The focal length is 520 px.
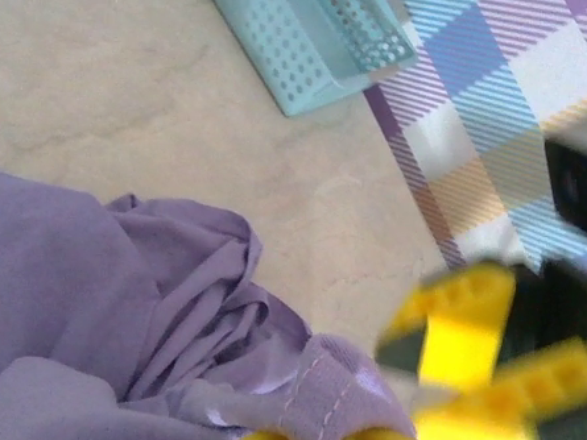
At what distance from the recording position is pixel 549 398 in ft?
0.49

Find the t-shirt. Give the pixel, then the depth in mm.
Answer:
(326, 393), 80 mm

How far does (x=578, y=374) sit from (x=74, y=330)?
274 mm

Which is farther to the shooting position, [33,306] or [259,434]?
[33,306]

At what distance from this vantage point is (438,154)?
0.74 metres

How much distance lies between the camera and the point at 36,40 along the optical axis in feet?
1.39

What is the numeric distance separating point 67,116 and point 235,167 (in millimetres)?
153

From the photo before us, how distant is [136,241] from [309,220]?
0.22m

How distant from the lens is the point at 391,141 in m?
0.78

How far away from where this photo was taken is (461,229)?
29.22 inches

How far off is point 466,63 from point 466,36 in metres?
0.04

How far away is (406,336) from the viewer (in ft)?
0.65

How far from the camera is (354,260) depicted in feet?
1.86

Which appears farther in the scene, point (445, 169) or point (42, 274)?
point (445, 169)

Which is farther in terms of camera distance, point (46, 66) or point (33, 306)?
point (46, 66)

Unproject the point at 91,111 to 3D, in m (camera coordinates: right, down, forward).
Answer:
(-0.161, -0.087, 0.429)

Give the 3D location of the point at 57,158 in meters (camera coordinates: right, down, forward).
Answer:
(-0.174, -0.045, 0.393)

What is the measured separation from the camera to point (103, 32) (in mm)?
468
